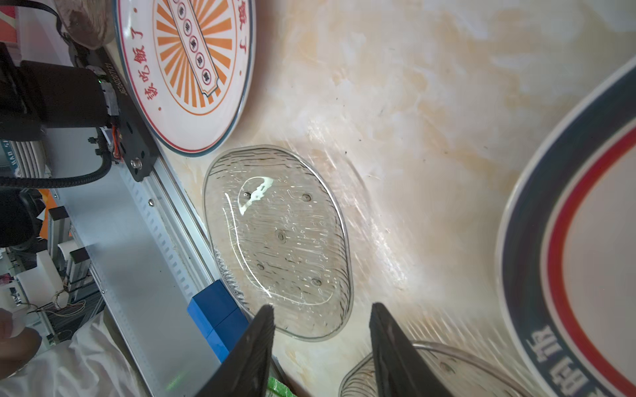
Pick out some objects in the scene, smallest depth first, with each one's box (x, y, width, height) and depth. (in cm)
- clear glass plate: [339, 341, 191, 56], 13.8 cm
- white plate: [114, 0, 141, 156], 19.3 cm
- clear glass plate: [203, 146, 150, 195], 19.3 cm
- blue block: [187, 280, 62, 82], 23.8 cm

